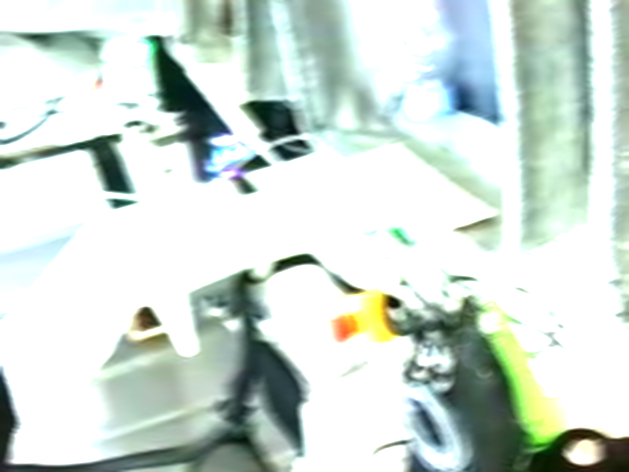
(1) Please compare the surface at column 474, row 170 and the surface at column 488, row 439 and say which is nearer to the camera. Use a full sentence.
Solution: The nearer to the camera, of the surface at column 474, row 170 and the surface at column 488, row 439, is the surface at column 488, row 439.
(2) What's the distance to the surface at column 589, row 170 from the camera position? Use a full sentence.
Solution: Looking through the camera, the surface at column 589, row 170 is about 44.2 cm away.
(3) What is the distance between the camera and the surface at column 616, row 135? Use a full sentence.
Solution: The camera is separated from the surface at column 616, row 135 by 34.4 cm.
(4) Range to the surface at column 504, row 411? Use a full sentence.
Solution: The surface at column 504, row 411 has a depth from the camera of 12.3 cm.
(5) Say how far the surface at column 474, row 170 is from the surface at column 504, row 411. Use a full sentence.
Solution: The distance of the surface at column 474, row 170 from the surface at column 504, row 411 is about 46.0 cm.
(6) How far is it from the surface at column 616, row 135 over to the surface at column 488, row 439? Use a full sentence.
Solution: The surface at column 616, row 135 and the surface at column 488, row 439 are 25.1 cm apart.
